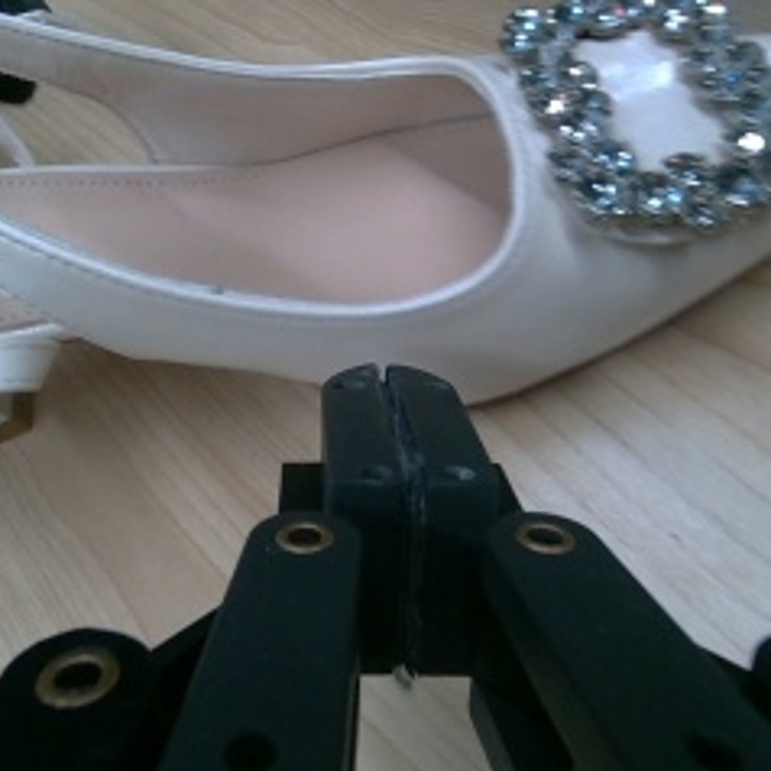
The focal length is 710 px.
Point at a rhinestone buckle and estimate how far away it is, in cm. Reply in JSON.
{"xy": [698, 195], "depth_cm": 11.5}
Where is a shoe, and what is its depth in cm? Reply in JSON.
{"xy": [406, 212], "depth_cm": 16.2}
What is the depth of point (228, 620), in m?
0.06
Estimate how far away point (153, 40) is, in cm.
25.0
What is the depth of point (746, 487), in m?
0.12
